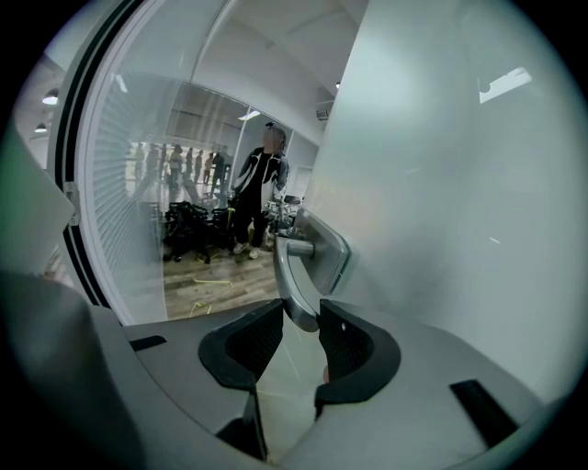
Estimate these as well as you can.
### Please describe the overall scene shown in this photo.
A gripper with two dark jaws is positioned near a handle on a pale, glossy door that appears to be open. Beyond it is a bright indoor space where a person in dark clothing stands near some black equipment. Several other figures are visible farther back.

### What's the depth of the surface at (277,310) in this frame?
It's 8.9 cm away.

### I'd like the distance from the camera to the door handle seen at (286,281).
That's 10.5 cm.

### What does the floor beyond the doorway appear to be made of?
Wood or wood-effect planks.

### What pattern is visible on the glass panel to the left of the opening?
The glass panel shows a series of fine, parallel horizontal stripes.

